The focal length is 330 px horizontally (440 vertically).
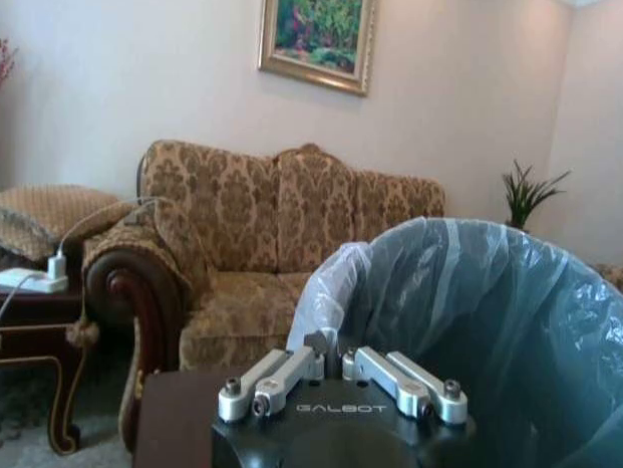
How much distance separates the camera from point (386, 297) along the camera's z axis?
0.809 ft

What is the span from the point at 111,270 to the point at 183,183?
0.657 meters

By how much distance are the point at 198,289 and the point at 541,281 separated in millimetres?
1302

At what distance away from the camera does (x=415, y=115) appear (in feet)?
8.350

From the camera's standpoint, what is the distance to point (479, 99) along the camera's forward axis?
2.740 metres

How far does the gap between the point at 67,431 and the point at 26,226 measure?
64.4 cm

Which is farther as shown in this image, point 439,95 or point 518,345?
point 439,95

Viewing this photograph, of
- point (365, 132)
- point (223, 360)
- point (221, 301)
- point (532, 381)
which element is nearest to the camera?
point (532, 381)

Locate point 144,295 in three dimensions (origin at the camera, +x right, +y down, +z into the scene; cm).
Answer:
(-60.3, 16.6, 118.2)

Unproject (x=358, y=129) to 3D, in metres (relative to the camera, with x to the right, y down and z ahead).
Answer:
(0.347, -0.581, 2.398)

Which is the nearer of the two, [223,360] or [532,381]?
[532,381]

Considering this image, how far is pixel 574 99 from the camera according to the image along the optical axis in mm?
2931

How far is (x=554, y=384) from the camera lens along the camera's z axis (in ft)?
0.801

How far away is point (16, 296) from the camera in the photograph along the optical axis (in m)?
1.110

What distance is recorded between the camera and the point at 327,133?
231.6cm

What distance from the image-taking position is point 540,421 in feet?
0.825

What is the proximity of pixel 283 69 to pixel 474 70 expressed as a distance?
163.7 cm

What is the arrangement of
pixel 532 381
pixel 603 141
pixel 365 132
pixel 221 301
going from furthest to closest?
pixel 603 141, pixel 365 132, pixel 221 301, pixel 532 381

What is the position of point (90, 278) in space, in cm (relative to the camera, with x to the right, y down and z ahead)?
(-76.0, 11.5, 112.4)

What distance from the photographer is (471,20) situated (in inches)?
102.23

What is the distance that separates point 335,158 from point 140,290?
4.462ft

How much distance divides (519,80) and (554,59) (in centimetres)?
46.5

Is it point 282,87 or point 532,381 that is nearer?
point 532,381
